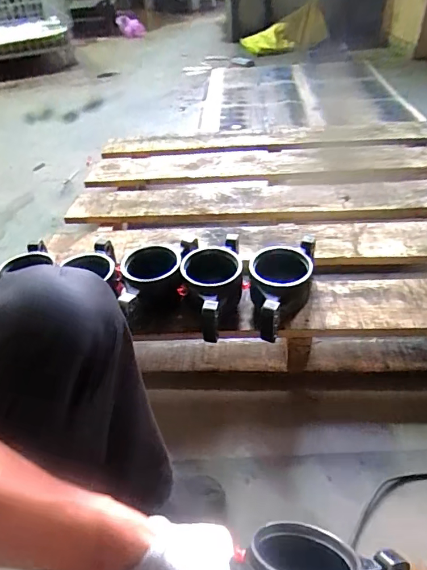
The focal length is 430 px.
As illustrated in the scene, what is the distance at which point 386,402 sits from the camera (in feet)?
2.699

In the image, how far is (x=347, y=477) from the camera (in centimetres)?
71.1

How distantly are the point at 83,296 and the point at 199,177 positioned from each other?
1062mm

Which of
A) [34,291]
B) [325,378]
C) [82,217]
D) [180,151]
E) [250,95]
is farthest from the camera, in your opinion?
[250,95]

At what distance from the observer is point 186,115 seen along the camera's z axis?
220.8cm

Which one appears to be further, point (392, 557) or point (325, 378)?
point (325, 378)

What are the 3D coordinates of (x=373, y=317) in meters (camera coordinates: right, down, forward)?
(0.306, 0.062, 0.818)

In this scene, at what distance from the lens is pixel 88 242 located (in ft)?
3.517

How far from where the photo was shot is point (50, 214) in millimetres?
1457

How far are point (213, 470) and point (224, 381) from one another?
0.186 metres

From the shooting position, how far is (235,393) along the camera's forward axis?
0.859 m

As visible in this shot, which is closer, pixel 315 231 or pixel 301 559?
pixel 301 559

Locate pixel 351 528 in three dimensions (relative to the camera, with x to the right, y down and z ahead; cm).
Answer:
(21.2, 37.4, 65.9)

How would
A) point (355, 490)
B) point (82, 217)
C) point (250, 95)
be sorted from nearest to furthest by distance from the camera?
point (355, 490), point (82, 217), point (250, 95)

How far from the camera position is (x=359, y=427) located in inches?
30.64

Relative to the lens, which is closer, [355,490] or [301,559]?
[301,559]

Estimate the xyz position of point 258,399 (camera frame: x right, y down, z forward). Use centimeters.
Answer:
(8.9, 22.6, 85.1)

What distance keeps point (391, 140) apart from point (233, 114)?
987 millimetres

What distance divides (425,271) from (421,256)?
0.125 ft

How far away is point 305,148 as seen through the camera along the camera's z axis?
4.824ft

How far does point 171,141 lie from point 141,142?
0.358 ft

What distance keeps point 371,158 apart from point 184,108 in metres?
1.140

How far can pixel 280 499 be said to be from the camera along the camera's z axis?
2.271 feet
